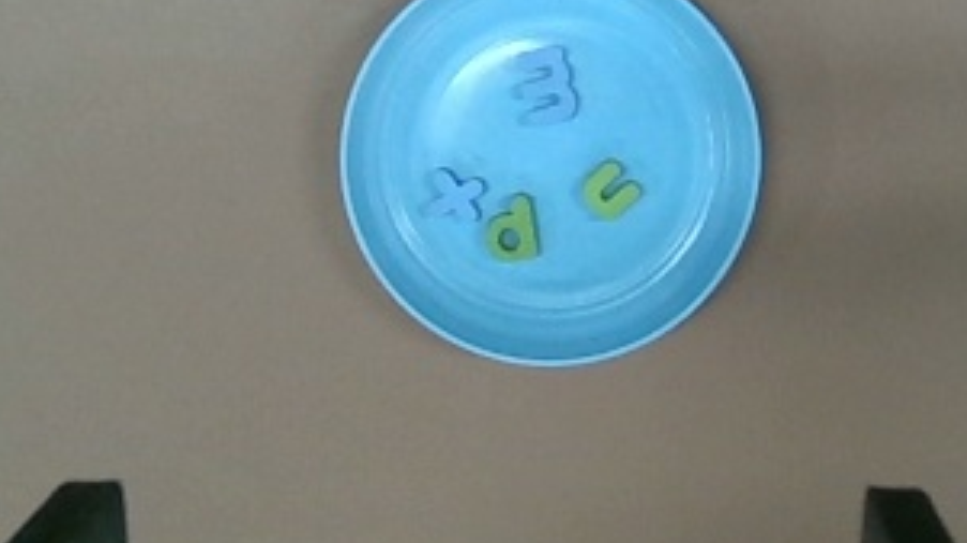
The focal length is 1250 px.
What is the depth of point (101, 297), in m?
0.624
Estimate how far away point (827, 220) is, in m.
0.626
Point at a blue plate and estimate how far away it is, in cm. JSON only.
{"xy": [550, 136], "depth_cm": 61.3}
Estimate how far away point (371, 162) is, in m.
0.605
